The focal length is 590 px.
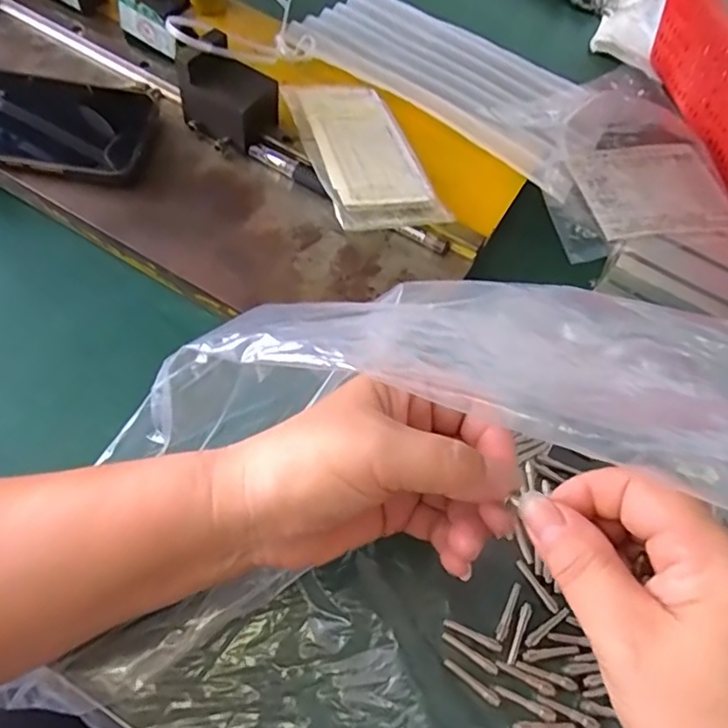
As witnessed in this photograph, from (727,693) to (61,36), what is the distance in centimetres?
53.4

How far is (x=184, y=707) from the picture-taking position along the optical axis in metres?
0.256

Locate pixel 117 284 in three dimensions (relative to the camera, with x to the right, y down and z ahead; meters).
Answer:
(-0.152, -0.049, 0.362)

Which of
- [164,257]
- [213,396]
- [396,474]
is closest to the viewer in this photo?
[396,474]

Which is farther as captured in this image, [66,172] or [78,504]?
[66,172]

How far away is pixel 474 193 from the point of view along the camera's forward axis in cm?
41.3

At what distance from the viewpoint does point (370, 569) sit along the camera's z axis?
29.2cm

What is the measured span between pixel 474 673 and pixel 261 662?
0.326ft

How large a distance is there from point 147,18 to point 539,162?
0.297 meters

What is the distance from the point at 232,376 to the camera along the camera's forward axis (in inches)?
11.25

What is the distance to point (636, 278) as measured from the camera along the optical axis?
37.7 cm

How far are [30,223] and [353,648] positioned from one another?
0.324 metres

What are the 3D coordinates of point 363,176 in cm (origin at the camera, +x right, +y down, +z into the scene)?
(0.0, -12.0, 37.5)

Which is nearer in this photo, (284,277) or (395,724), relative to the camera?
(395,724)

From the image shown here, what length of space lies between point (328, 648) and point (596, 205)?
329mm

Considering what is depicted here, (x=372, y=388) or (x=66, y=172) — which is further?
(x=66, y=172)

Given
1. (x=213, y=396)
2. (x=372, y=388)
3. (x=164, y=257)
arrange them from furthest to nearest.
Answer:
1. (x=164, y=257)
2. (x=213, y=396)
3. (x=372, y=388)

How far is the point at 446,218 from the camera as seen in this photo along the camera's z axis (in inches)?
14.57

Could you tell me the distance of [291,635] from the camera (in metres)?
0.276

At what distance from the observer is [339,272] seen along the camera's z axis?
14.21 inches

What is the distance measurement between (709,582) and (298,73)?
428 millimetres

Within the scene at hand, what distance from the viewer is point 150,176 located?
1.259 feet

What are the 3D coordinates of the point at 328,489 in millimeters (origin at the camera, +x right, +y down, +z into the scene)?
(-13, 47, 221)
